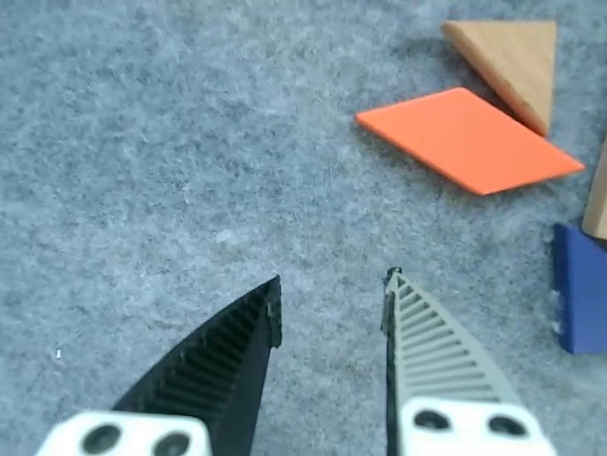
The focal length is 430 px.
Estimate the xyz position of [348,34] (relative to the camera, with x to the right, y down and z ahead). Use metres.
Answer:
(0.015, -0.063, 0.139)

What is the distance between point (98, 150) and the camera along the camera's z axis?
0.485 ft

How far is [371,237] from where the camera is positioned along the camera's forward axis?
15.1cm

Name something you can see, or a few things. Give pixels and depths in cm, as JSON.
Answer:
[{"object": "orange parallelogram", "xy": [469, 140], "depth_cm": 13.5}]

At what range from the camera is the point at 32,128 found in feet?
0.482

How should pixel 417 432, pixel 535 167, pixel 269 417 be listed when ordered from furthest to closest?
pixel 269 417 > pixel 535 167 > pixel 417 432

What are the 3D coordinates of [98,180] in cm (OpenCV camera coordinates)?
(-7.1, -1.7, 15.0)

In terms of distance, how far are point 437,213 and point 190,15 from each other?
0.105 meters

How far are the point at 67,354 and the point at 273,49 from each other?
5.26 inches

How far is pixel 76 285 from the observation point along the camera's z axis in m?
0.157

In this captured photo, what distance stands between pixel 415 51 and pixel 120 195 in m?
0.111

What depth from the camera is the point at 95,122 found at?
0.479 ft

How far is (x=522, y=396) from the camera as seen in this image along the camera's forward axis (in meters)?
0.159

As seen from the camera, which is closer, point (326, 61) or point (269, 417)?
point (326, 61)

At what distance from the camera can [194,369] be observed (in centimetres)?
9.2

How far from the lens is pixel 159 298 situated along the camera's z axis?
15.7 cm

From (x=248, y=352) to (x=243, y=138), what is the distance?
76 millimetres
